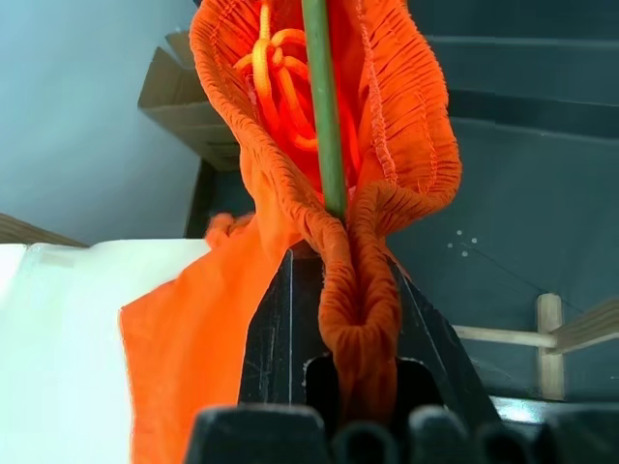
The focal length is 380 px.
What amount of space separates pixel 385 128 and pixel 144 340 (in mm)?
271

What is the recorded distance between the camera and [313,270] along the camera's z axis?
0.071m

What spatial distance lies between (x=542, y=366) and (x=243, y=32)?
0.984 m

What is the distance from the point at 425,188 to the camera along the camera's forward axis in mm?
105

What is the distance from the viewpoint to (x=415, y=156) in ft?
0.374

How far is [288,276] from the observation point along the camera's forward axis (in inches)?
2.73

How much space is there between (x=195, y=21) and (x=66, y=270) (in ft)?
1.287

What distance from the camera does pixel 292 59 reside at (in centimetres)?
12.5

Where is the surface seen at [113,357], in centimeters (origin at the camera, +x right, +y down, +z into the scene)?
(-17.5, 11.8, 35.2)

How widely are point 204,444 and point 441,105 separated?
0.109 m

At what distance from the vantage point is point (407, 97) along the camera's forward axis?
0.120 meters

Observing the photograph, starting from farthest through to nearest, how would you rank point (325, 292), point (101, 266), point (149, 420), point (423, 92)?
1. point (101, 266)
2. point (149, 420)
3. point (423, 92)
4. point (325, 292)

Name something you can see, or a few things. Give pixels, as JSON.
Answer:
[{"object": "green wire hanger", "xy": [323, 107]}]

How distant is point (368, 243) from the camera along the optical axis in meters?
0.070

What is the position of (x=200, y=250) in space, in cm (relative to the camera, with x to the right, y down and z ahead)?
(-9.8, 2.0, 36.8)

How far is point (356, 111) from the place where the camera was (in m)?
0.127

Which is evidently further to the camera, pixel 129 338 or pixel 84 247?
pixel 84 247
